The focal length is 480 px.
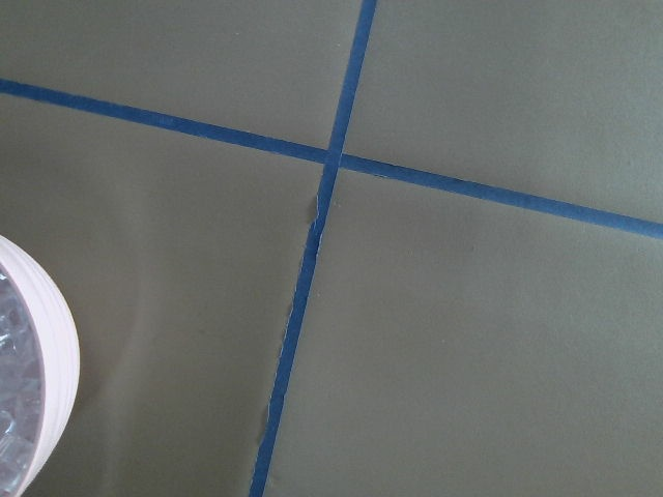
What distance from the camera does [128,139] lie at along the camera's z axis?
0.342 m

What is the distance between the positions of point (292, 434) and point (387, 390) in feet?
0.243

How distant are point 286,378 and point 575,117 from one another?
0.274 meters

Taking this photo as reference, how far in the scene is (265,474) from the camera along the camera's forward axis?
1.109ft

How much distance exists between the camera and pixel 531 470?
0.335 m

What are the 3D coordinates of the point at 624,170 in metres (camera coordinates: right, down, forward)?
(0.205, -0.054, 0.336)

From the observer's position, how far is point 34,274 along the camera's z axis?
0.268 metres

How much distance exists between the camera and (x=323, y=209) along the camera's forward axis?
0.339 meters

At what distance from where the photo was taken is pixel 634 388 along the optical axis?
13.19 inches

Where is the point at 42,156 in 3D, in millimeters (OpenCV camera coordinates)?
(-208, -65, 342)

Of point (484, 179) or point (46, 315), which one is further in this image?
point (484, 179)

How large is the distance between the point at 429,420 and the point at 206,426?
6.19 inches

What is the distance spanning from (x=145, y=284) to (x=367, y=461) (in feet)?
0.658

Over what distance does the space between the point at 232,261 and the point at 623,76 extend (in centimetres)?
30.5

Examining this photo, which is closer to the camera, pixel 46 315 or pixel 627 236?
pixel 46 315

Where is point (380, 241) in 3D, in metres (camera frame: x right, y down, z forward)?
(0.034, -0.004, 0.338)

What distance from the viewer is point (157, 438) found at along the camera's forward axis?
33.9cm

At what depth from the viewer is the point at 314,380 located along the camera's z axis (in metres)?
0.338

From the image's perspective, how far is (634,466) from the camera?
334 millimetres

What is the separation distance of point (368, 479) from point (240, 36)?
12.86 inches
